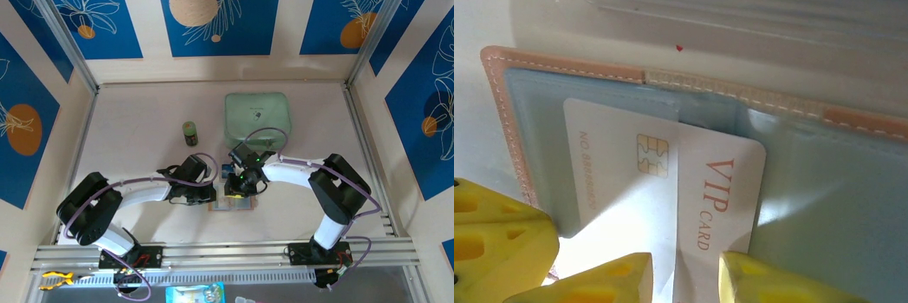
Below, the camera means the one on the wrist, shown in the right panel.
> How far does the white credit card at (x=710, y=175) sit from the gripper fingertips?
The gap is 0.03 m.
